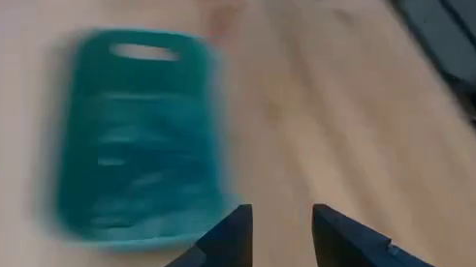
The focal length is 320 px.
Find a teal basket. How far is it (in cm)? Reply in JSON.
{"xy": [142, 198], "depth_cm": 22.3}
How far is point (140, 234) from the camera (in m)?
0.213
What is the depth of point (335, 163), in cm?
28.5
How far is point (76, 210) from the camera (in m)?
0.215
